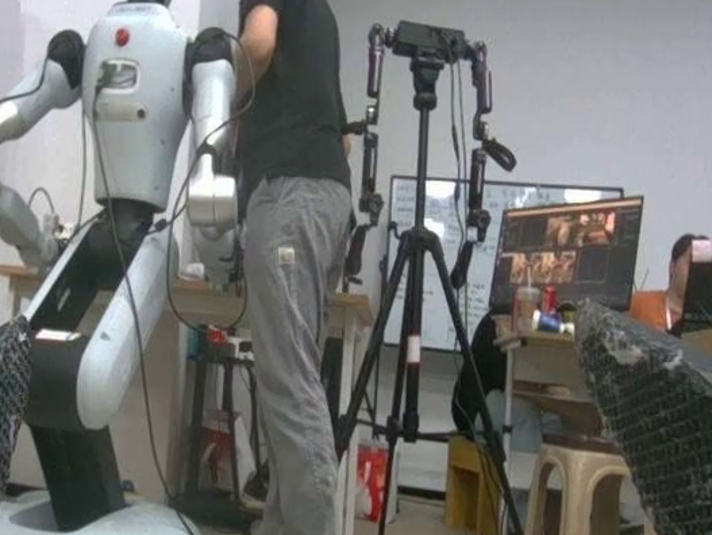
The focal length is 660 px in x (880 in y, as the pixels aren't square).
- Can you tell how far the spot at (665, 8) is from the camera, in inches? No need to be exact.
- approximately 157 inches
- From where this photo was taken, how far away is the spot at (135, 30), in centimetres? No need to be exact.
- approximately 152 centimetres
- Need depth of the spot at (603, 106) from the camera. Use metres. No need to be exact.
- approximately 3.97 metres
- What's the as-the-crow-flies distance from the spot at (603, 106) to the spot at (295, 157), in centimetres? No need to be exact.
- approximately 297 centimetres
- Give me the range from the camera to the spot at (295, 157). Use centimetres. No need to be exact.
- approximately 145 centimetres
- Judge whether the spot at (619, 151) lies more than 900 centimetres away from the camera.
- no
